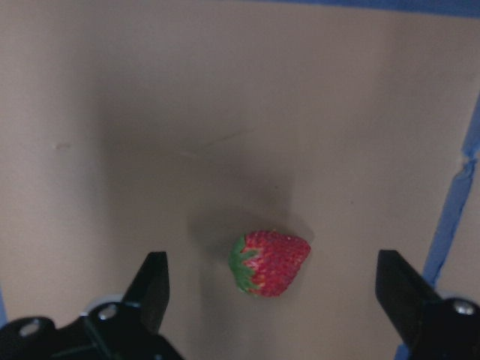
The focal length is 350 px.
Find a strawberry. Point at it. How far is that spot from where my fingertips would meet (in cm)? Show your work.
Where the fingertips would meet: at (271, 263), depth ~ 15.9 cm
Strawberry: at (265, 259), depth ~ 15.4 cm
Ahead = object depth - fingertip depth = 15.4 - 15.9 = -0.5 cm
Right of the fingertips ~ -0.3 cm
Down from the fingertips ~ -0.3 cm
Total distance = sqrt(ahead**2 + right**2 + down**2) = sqrt((-0.5)**2 + (-0.3)**2 + (-0.3)**2) = 0.7 cm
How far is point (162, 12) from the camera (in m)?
0.14
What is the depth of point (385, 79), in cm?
14.8
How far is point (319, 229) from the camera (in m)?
0.17
